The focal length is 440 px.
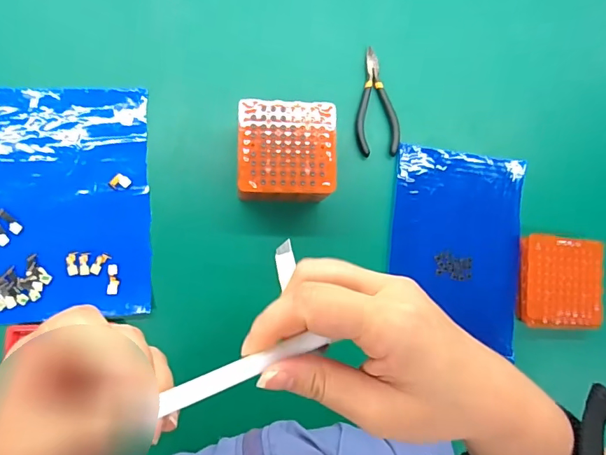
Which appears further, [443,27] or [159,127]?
[443,27]

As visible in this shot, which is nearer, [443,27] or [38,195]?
[38,195]

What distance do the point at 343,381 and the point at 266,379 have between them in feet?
0.104

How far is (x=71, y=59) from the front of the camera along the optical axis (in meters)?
0.456

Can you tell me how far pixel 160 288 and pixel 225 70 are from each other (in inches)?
9.10

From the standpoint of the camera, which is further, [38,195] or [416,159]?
[416,159]

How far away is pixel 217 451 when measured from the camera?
384 mm

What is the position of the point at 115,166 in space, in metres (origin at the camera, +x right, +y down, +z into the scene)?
(-0.188, -0.061, 0.446)

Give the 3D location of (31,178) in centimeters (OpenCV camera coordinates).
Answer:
(-26.7, -4.8, 43.6)

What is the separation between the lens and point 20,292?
42.4 centimetres

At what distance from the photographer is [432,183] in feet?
1.604

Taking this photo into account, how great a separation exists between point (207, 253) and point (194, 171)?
3.35 inches

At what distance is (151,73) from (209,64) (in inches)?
2.38

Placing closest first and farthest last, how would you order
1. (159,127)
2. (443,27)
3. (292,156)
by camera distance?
(292,156), (159,127), (443,27)

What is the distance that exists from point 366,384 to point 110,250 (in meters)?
0.338

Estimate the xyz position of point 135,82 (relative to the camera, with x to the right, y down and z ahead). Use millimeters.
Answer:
(-172, -149, 456)

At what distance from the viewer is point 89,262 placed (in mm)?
434

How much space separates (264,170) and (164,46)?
17.9 cm

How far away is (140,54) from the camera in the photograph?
0.455 m

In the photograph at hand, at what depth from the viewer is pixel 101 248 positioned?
0.438m

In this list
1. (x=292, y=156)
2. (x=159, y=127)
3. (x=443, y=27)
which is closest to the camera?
(x=292, y=156)

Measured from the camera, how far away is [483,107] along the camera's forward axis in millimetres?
507

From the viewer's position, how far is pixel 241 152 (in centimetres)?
40.0
